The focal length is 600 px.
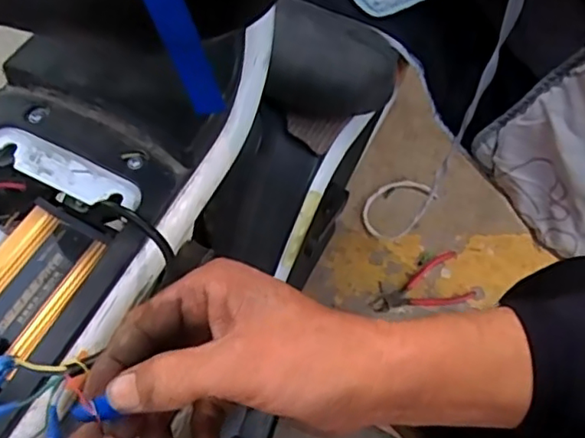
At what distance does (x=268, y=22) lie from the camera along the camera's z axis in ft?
1.304

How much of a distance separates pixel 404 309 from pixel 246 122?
1.871 feet

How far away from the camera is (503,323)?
293 millimetres

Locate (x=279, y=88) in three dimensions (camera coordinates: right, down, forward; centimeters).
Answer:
(-1.2, -11.9, 54.4)

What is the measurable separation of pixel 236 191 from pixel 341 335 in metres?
0.314

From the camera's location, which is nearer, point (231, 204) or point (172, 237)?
point (172, 237)

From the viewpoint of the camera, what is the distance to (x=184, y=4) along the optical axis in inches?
8.82

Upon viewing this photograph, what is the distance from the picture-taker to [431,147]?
1040 millimetres

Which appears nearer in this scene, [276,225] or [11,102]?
[11,102]

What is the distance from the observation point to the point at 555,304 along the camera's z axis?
1.032ft

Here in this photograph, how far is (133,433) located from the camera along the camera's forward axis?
270 mm

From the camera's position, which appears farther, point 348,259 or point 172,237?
point 348,259

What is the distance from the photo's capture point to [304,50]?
54.1 centimetres

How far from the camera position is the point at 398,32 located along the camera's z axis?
670 millimetres

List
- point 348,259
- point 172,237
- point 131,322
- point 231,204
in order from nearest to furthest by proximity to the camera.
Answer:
point 131,322, point 172,237, point 231,204, point 348,259

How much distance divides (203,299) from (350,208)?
0.706m

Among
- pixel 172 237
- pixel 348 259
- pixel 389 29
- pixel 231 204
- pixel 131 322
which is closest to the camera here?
pixel 131 322

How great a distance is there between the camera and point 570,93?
591 mm

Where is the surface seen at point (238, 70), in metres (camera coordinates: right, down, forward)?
(-0.035, -0.096, 0.385)

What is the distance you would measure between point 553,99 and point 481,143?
0.131 metres

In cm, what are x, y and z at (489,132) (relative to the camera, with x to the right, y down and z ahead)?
(23.6, -10.4, 71.4)

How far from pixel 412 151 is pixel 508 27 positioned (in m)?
0.387

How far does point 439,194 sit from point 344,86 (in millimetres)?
488
